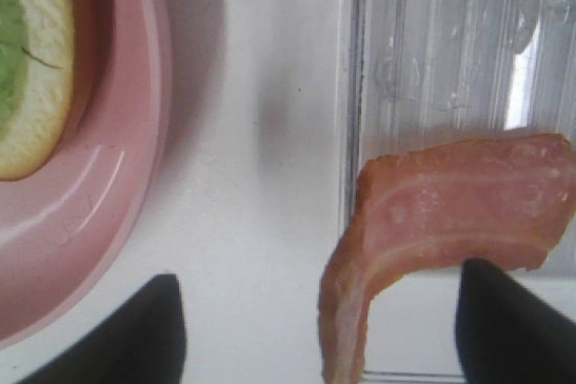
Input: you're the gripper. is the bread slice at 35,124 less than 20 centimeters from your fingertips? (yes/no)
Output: Yes
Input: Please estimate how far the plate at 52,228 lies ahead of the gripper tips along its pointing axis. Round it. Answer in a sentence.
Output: Projected onto the approach axis, the distance from the fingertips to the plate at 52,228 comes to 6 centimeters.
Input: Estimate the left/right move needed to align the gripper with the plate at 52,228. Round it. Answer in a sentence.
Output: Laterally, the plate at 52,228 lies away from the gripper tips by 9 centimeters left.
